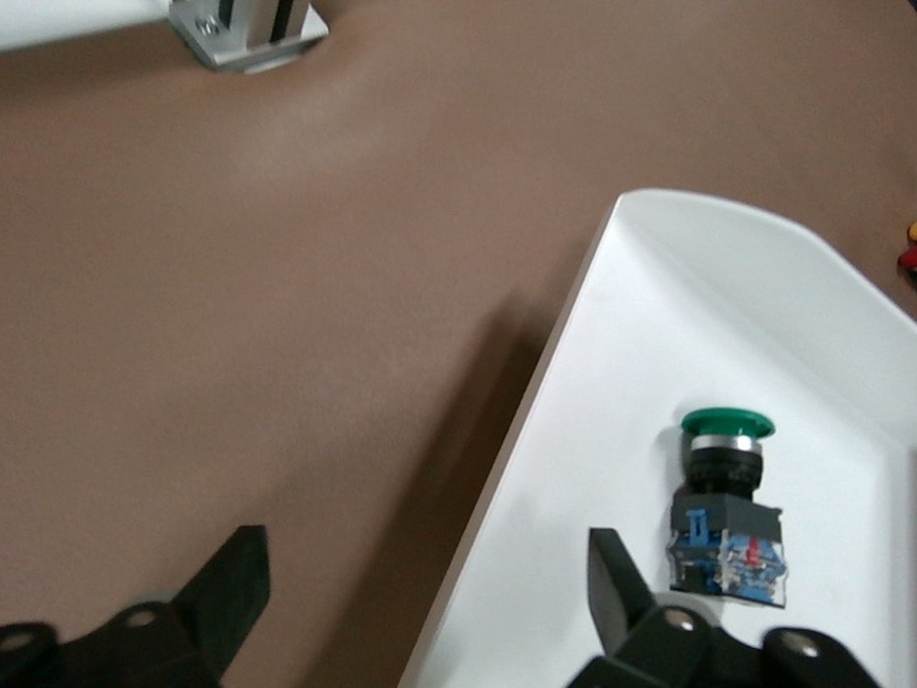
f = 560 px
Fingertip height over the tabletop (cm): 9.8
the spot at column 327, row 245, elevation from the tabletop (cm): 0.0
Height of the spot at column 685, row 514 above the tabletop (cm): 8.6
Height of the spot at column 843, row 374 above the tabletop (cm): 9.8
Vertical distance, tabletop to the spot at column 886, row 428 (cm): 9.1
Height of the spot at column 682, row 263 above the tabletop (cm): 8.6
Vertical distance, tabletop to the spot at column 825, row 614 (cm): 7.7
